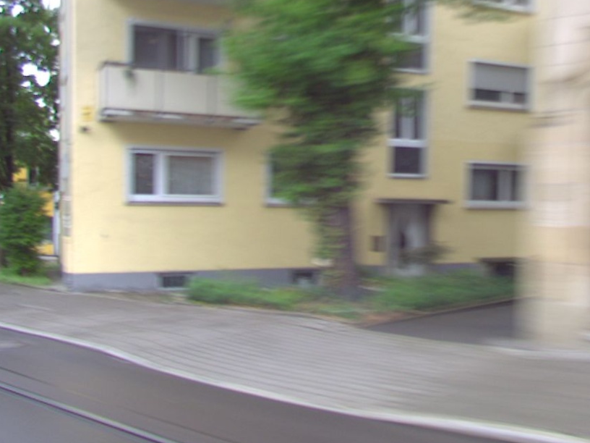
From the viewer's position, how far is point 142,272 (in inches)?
710

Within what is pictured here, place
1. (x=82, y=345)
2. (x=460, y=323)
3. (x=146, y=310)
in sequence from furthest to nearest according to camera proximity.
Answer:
1. (x=146, y=310)
2. (x=460, y=323)
3. (x=82, y=345)

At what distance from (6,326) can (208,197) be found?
6.94 m

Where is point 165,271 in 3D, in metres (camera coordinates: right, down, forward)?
(-3.08, 1.20, 18.19)

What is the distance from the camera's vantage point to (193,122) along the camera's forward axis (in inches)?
670

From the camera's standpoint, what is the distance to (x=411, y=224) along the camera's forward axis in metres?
20.6

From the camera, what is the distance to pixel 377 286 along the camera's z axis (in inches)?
578

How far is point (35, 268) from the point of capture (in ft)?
71.6

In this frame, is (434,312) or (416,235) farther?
(416,235)

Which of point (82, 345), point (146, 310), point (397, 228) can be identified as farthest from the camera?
point (397, 228)

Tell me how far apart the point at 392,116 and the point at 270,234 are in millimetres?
7890

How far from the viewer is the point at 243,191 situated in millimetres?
18726

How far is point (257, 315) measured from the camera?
12.8 meters

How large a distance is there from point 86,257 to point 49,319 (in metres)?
4.01

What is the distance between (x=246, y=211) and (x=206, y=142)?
1.92 metres

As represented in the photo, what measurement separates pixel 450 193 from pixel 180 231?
7.71 meters

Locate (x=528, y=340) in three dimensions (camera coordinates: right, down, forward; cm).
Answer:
(320, 159, 957)

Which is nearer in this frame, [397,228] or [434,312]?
[434,312]

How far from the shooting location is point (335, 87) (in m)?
11.5

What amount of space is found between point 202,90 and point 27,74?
1977 centimetres

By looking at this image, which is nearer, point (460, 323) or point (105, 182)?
point (460, 323)

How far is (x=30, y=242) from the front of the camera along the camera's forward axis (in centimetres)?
2141

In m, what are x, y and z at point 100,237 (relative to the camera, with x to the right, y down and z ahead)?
(-4.50, 0.35, 17.71)
